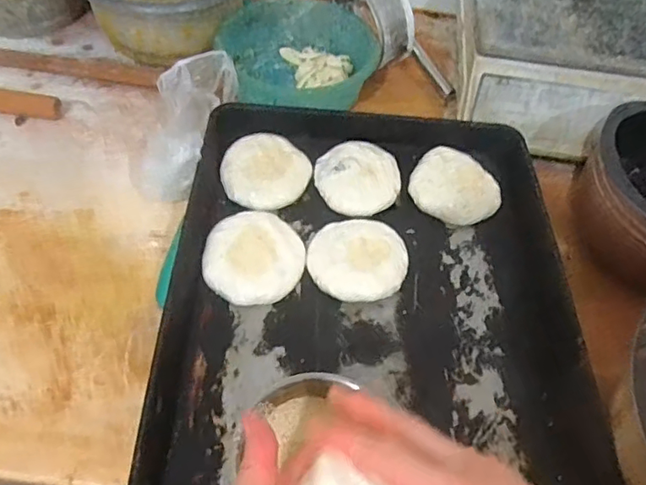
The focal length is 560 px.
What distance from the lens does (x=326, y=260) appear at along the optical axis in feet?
2.021

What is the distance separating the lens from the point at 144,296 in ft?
2.010

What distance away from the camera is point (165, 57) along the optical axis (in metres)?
0.808

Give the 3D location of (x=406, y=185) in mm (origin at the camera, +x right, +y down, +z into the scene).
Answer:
(106, -72, 706)

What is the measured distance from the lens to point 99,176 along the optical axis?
2.323 ft

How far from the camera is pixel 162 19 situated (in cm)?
73.7

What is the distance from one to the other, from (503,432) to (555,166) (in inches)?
15.59

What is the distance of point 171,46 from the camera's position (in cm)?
78.1

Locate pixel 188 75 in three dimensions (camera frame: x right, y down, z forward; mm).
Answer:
(-157, -195, 655)

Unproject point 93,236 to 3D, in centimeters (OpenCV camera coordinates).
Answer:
(-27.1, -0.7, 65.7)

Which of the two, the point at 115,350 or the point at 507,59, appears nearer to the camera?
the point at 115,350

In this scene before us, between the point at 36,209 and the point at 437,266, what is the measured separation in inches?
19.18

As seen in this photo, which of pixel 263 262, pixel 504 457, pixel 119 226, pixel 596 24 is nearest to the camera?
pixel 504 457

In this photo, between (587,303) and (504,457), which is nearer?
(504,457)

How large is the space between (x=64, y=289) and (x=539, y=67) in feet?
2.089

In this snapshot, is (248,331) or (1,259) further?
(1,259)

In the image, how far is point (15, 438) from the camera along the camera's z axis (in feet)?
1.698

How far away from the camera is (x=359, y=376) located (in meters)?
0.562

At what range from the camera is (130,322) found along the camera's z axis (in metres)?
0.594

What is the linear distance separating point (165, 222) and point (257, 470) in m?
0.435

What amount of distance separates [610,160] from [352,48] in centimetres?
41.1

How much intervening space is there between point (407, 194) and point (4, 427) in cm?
50.1

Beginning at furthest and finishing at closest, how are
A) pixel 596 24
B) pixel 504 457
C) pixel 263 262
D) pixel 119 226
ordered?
pixel 596 24 > pixel 119 226 > pixel 263 262 > pixel 504 457
